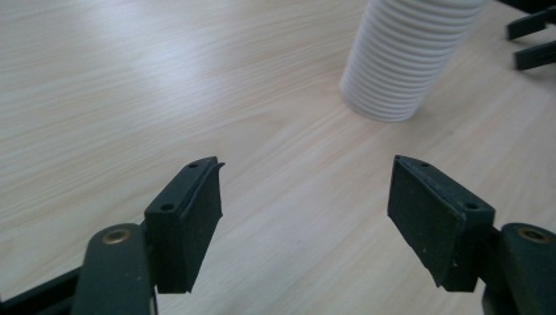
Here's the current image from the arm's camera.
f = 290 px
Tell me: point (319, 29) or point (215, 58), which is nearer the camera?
Point (215, 58)
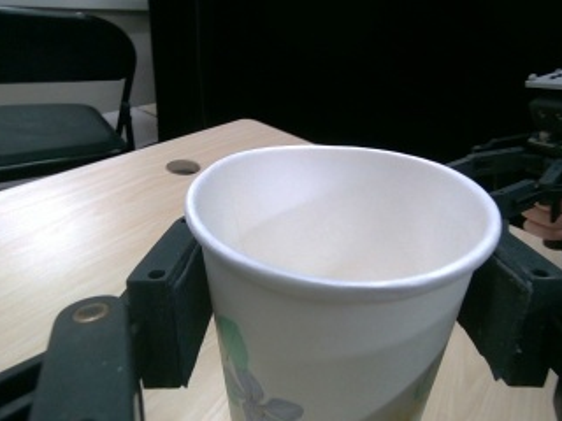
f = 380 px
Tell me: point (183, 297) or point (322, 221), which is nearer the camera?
Point (183, 297)
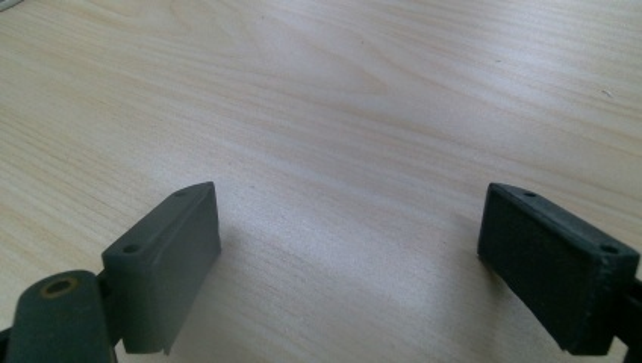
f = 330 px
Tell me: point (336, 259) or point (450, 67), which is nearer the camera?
Point (336, 259)
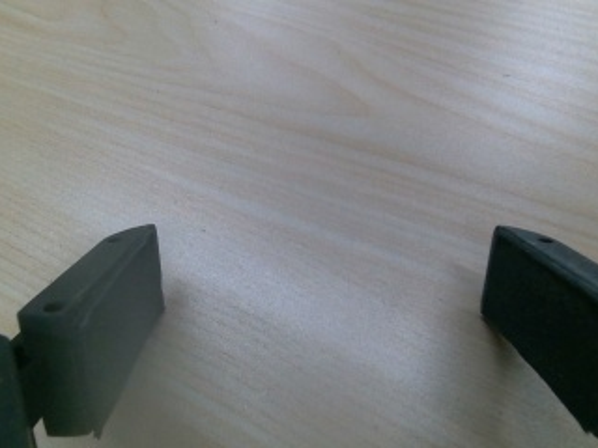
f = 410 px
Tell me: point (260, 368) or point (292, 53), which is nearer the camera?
Point (260, 368)
